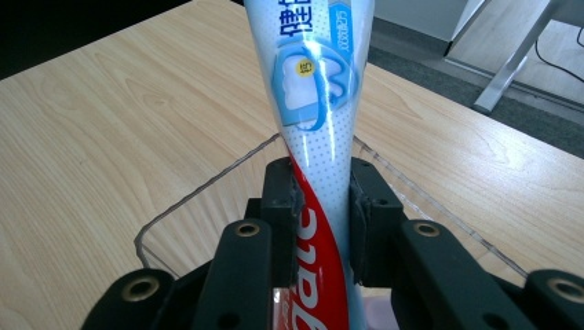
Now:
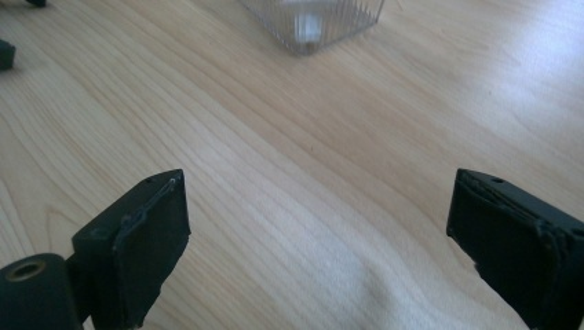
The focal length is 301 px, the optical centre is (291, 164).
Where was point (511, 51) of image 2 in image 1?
out of view
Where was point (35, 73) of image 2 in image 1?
out of view
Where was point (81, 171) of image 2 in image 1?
out of view
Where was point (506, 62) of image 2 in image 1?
out of view
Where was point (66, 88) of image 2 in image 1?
out of view
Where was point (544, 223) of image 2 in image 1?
on the gripper
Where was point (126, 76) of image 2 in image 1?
out of view
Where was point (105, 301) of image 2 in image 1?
on the gripper
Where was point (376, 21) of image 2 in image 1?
out of view
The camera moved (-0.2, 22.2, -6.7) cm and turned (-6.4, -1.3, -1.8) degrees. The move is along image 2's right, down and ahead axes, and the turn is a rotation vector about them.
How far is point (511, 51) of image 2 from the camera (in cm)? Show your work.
Same point in image 1: out of view, so can't triangulate
Estimated depth ≈ 22.3 cm
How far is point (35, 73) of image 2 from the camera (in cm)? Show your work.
Same point in image 1: out of view, so can't triangulate
Estimated depth ≈ 21.3 cm
